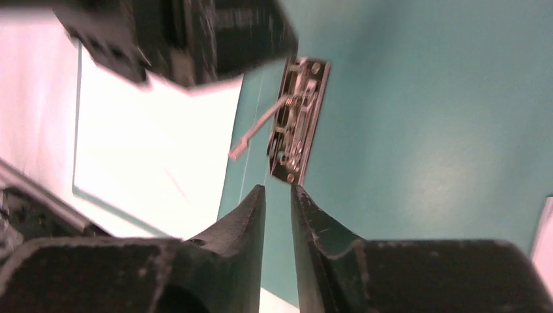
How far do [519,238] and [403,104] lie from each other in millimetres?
113

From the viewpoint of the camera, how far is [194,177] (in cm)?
27.0

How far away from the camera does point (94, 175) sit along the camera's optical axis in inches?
12.83

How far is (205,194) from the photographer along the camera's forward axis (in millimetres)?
267

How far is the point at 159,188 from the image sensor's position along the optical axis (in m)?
0.289

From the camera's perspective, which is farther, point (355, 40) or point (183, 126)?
point (183, 126)

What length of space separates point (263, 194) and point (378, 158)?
0.357 ft

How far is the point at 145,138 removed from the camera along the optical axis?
28.8 centimetres

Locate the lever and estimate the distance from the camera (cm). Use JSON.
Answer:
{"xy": [257, 127], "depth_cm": 23.6}

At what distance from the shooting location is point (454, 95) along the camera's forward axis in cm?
17.9

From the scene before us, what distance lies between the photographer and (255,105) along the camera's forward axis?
0.236 metres

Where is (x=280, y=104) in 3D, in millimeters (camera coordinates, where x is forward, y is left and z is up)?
(225, -2, 43)

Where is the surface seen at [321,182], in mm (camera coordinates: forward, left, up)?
(221, -33, -19)

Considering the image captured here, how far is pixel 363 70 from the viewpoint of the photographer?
0.198 m

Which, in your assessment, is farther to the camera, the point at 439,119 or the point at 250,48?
the point at 439,119

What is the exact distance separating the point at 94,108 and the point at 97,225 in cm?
13.9

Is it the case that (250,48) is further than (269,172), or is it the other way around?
(269,172)

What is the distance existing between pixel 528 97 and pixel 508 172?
1.83 inches
